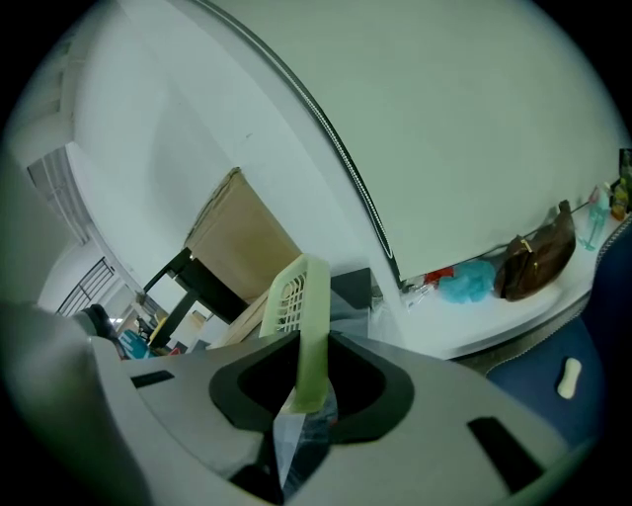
- Estimate the distance between the camera and the spot at pixel (368, 166).
1: 309 mm
2: 197 mm
- 1
- How far is the spot at pixel (183, 222) from where the picture was taken?
1: 210 mm
2: 142 mm
3: 309 mm
4: 455 mm
- 3
- whether the spot at pixel (203, 223) is farther from the viewer than the spot at pixel (434, 288)
1: No
2: Yes
- 1
- How far away from the viewer does the spot at pixel (325, 210) sit?
1: 299 mm
2: 478 mm
3: 187 mm
4: 764 mm
- 3
